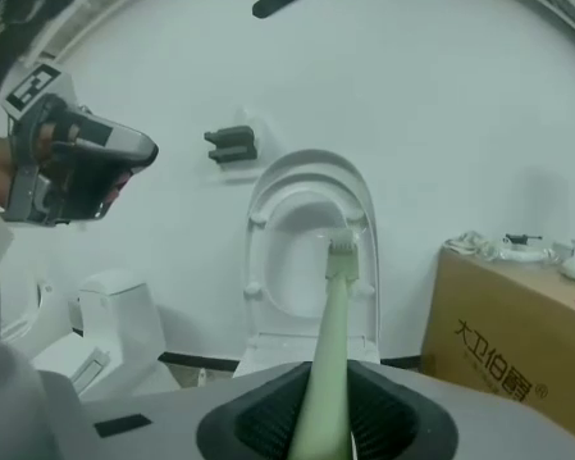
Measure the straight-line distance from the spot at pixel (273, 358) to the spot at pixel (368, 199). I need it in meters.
My estimate is 0.481m.
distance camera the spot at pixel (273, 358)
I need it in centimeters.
Its depth is about 44.2cm.
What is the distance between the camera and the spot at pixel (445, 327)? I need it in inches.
It's about 20.4in away.
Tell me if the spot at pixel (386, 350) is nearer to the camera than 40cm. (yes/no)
no
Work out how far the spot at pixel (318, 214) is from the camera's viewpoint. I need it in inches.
It's 21.0in away.
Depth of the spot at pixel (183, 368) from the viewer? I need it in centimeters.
It's about 85.5cm away.
